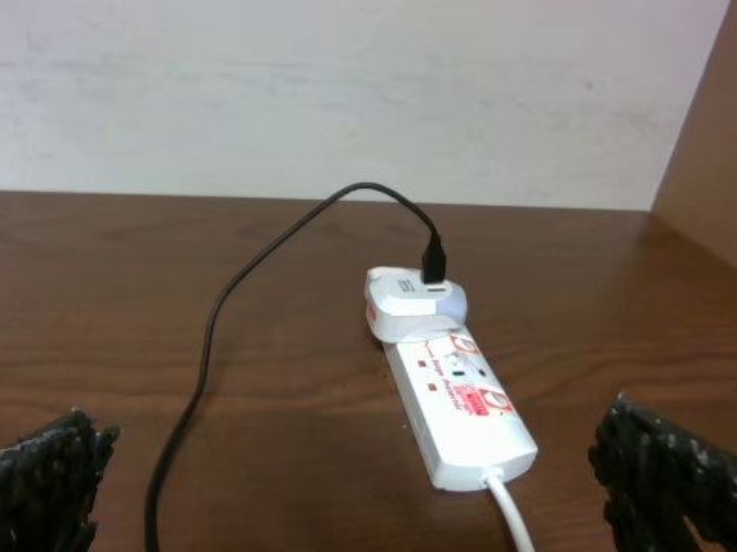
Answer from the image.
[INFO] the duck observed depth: not visible
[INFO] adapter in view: yes
